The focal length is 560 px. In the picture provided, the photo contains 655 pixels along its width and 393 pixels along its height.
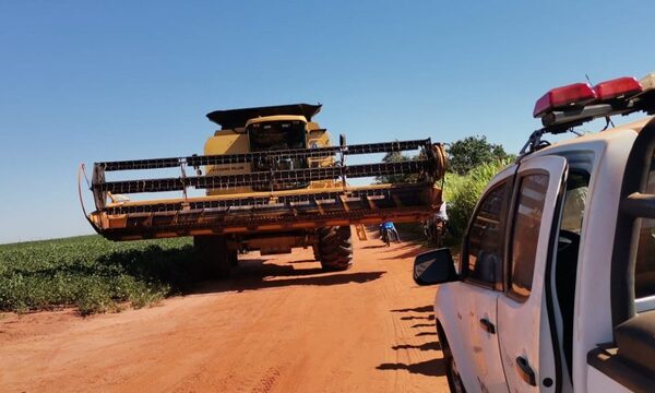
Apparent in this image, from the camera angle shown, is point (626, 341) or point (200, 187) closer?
point (626, 341)

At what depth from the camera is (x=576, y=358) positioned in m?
1.63

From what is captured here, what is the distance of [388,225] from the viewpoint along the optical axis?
21.7 m

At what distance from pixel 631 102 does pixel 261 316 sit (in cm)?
688

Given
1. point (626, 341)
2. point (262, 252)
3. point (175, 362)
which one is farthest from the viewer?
point (262, 252)

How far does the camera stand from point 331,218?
440 inches

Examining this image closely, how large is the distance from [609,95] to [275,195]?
9323 mm

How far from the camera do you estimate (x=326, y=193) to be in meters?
11.4

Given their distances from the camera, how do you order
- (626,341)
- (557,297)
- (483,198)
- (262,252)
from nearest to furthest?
1. (626,341)
2. (557,297)
3. (483,198)
4. (262,252)

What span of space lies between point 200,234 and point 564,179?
1005 centimetres

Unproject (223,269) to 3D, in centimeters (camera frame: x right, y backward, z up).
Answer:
(-241, -1284, -168)

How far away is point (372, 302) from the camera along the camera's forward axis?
903 centimetres

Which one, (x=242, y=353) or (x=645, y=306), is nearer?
(x=645, y=306)

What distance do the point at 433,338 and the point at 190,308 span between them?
16.1 ft

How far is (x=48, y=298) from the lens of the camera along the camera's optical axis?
398 inches

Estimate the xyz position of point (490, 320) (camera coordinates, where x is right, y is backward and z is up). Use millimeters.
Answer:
(746, -2539, -567)

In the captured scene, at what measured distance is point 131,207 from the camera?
37.3 ft

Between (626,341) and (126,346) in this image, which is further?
(126,346)

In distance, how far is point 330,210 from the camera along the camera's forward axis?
11109 millimetres

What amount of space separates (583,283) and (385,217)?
968 cm

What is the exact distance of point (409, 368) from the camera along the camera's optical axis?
212 inches

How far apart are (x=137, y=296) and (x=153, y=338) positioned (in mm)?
3028

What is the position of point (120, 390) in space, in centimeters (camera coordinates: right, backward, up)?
(-197, -530, -185)
